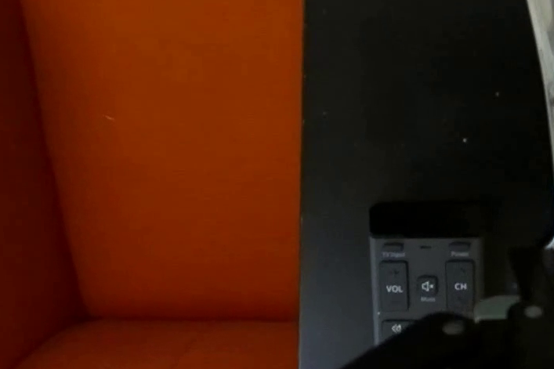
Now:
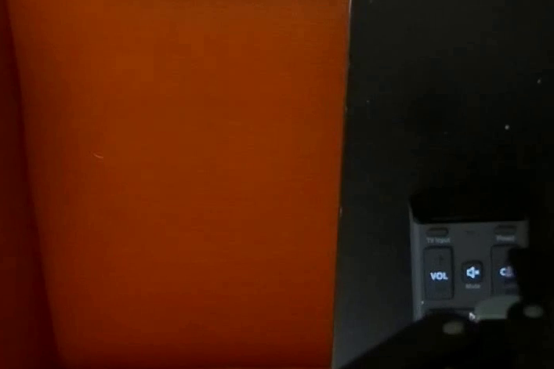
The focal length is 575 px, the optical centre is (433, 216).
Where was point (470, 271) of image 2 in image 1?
[425, 285]
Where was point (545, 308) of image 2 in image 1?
on the gripper
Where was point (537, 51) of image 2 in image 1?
[495, 63]
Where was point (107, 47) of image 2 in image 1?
[112, 8]
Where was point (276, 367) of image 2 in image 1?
[287, 322]
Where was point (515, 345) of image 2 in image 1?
on the gripper
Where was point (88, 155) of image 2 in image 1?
[99, 117]
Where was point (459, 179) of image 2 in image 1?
[417, 191]
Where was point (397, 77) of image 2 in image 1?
[353, 90]
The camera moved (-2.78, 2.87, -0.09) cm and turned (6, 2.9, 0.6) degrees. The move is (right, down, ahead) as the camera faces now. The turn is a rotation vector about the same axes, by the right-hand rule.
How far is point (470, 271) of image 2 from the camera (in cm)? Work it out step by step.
Same point in image 1: (425, 285)
Lens distortion: small
Corrected for the turn = (425, 285) rotated by (-6, -2.9, -0.6) degrees = (396, 348)
Disparity in y = 348 − 271 = 77 px
Pixels from centre = 348 − 216 = 132 px
Depth = (focal length × move down − pixels from centre × move ahead) / disparity = (575 × 2.87 − 132 × (-0.09)) / 77 = (1650.25 − (-11.88)) / 77 = 1662.13 / 77 = 21.6 cm
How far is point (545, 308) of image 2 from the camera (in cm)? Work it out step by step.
Same point in image 1: it moves with the camera, so can't triangulate
Estimated depth ≈ 13.0 cm
